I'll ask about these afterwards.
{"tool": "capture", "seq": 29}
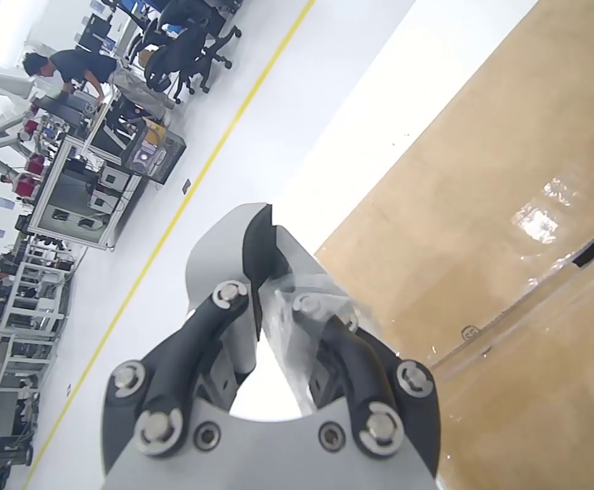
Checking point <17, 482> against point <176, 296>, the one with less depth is point <176, 296>.
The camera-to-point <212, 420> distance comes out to 0.06m.
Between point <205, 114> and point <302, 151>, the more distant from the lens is point <205, 114>.
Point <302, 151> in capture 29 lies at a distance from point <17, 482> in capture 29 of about 5.83m.
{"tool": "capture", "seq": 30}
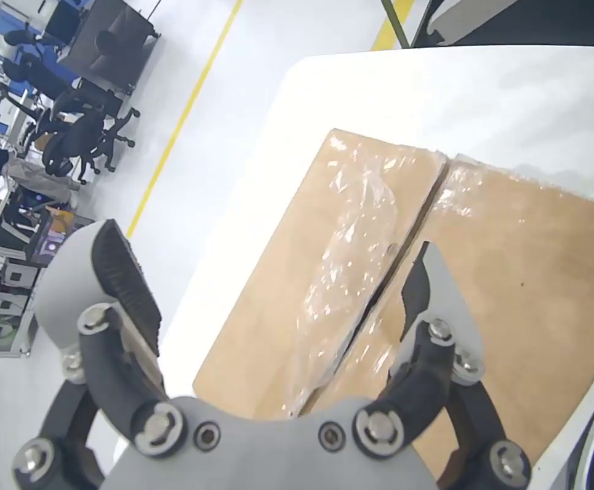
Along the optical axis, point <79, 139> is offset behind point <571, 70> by 2.18m.
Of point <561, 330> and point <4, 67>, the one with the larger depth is point <4, 67>.
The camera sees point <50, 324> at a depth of 0.08m.
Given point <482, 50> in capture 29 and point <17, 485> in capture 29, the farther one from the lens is point <17, 485> in capture 29.
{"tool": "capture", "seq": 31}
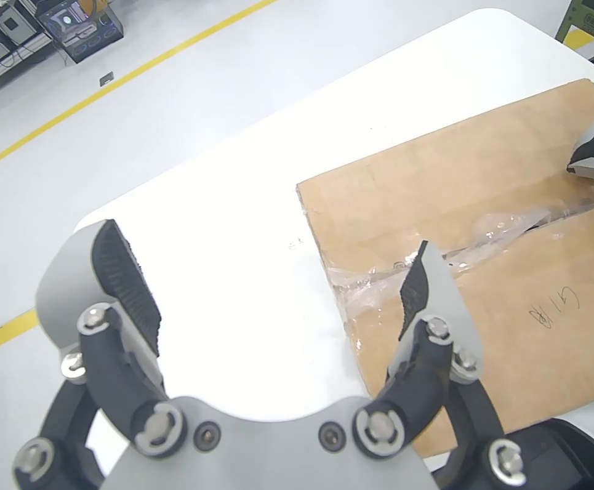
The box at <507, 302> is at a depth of 0.22m.
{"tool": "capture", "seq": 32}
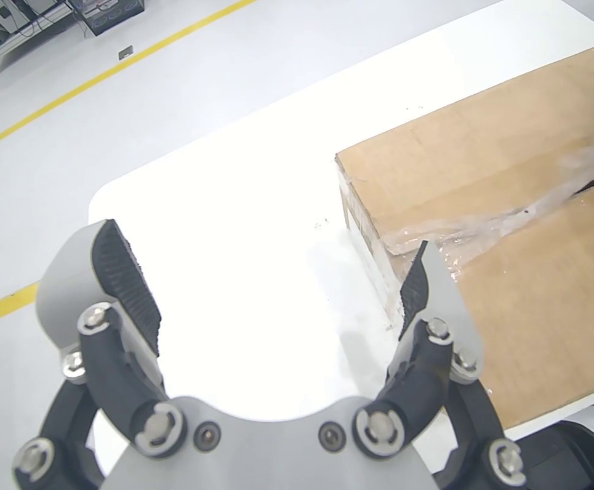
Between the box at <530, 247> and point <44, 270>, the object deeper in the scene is point <44, 270>.
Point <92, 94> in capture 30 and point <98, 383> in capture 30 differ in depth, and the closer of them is point <98, 383> in capture 30.
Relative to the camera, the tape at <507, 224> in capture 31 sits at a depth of 0.25m.
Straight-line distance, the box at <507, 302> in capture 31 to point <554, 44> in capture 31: 0.59m.
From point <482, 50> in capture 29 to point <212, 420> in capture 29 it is 0.50m.
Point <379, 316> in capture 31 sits 0.24m from the camera.
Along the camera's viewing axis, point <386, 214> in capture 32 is 0.25m out.
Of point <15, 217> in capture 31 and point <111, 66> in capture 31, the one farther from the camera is point <111, 66> in capture 31.
